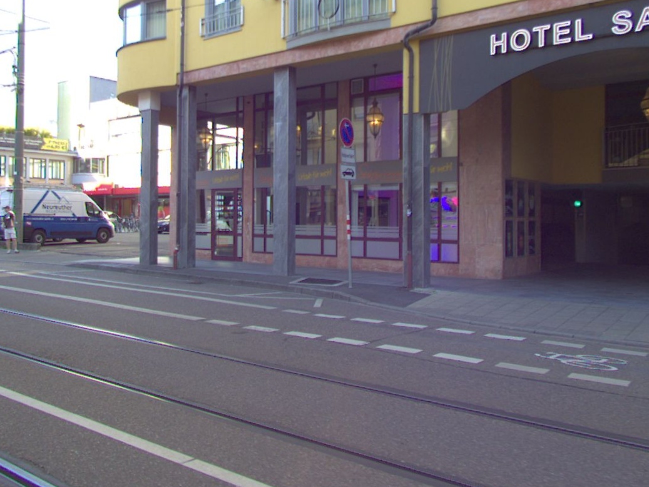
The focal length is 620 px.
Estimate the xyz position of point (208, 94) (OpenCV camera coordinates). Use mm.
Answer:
(-3585, -4465, 18842)

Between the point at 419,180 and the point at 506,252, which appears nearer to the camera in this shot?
the point at 419,180

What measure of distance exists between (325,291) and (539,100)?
8449mm

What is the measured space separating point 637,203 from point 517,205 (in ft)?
56.2

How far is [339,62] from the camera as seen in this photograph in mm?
15150

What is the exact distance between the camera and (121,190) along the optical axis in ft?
157

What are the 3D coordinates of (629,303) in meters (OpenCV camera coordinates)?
(4.90, 0.92, 10.71)

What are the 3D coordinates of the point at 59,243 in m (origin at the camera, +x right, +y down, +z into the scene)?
(-13.25, 0.01, 30.17)

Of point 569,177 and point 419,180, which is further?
point 569,177

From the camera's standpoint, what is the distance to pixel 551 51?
11263 mm

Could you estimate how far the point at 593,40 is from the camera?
1085 centimetres

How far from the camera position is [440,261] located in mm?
15547

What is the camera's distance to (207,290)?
508 inches

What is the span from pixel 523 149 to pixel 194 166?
28.1 ft

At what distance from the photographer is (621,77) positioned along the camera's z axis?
16590 millimetres

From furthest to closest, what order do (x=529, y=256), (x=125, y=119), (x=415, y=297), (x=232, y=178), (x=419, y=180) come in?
(x=125, y=119) → (x=232, y=178) → (x=529, y=256) → (x=419, y=180) → (x=415, y=297)

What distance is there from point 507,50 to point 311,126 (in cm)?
1224

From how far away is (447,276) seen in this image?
1529 centimetres

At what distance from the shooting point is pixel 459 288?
12.5 m

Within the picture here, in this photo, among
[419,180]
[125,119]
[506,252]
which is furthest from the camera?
[125,119]

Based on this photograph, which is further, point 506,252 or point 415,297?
point 506,252

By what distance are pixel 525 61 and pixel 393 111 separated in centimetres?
519

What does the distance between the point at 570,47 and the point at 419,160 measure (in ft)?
11.1
